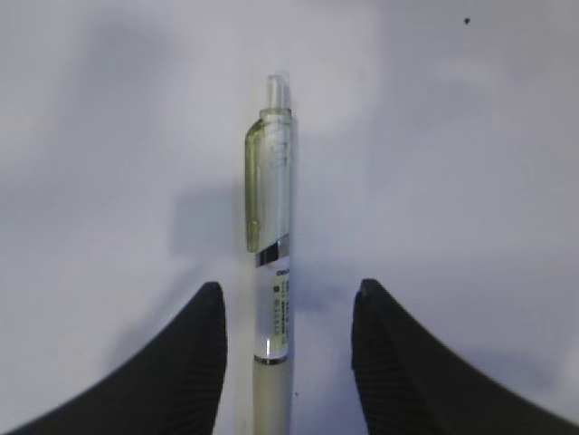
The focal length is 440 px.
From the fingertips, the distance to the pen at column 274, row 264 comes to 0.03m.
